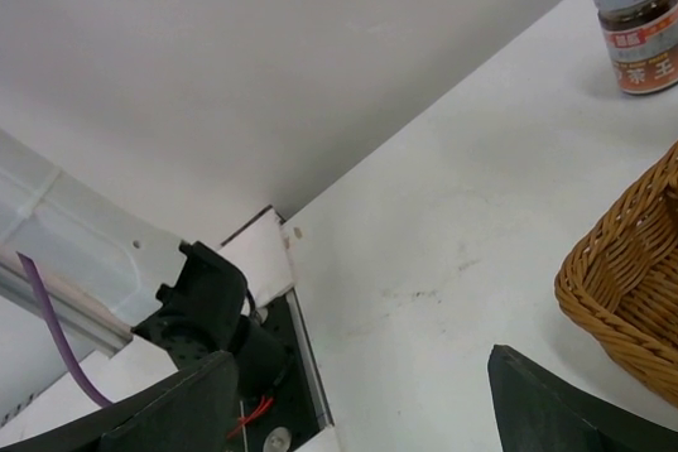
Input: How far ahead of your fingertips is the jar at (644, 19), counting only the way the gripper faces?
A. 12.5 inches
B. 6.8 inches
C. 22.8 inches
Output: A
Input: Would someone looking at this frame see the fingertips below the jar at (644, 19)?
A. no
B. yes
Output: B
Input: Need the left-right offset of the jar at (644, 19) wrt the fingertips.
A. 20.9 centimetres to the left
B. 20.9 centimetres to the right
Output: B
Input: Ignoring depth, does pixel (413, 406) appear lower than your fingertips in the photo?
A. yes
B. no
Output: A
